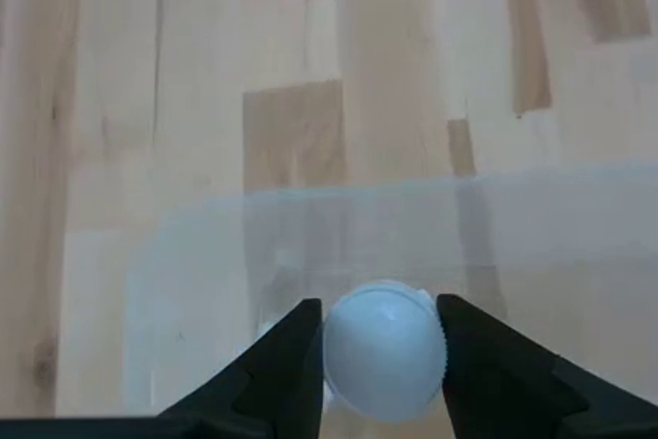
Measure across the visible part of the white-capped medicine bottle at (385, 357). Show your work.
Real size ≈ 2.7 cm
Edge pixels: (385, 282), (385, 421)
Size in pixels = 421 − 282 = 139 px
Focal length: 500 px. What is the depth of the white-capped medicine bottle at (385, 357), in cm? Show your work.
Distance from the camera = focal length × real size / size in pixels = 500 × 2.7 / 139 = 9.7 cm
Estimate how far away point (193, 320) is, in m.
0.213
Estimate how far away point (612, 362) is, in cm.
18.3
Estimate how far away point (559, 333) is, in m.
0.188
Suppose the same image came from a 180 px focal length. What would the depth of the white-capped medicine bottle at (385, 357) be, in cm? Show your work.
Distance from the camera = focal length × real size / size in pixels = 180 × 2.7 / 139 = 3.5 cm
